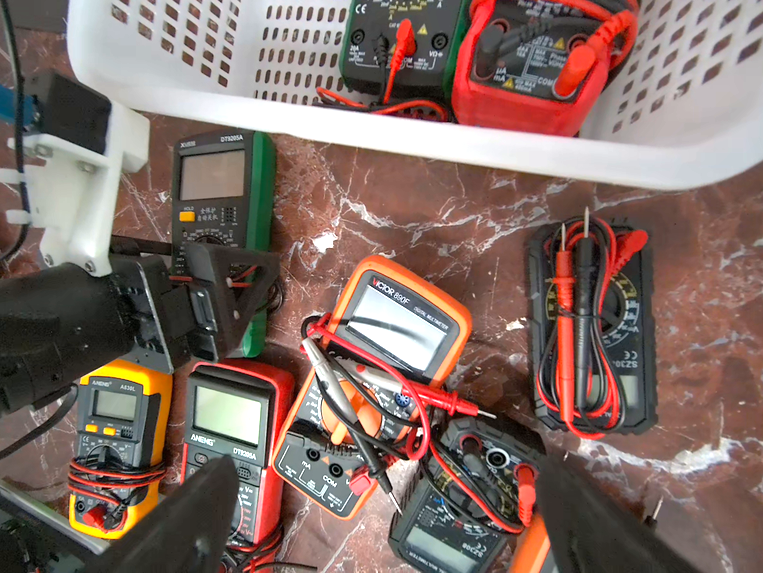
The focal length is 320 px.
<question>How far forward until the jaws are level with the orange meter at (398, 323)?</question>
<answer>106 millimetres.</answer>
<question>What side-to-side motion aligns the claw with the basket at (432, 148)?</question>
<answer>Right: 19 millimetres.</answer>
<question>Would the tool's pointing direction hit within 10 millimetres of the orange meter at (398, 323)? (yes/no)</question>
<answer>No.</answer>
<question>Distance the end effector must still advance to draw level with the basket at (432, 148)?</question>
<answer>81 millimetres.</answer>
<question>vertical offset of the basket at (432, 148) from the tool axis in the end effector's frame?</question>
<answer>Up: 76 millimetres.</answer>
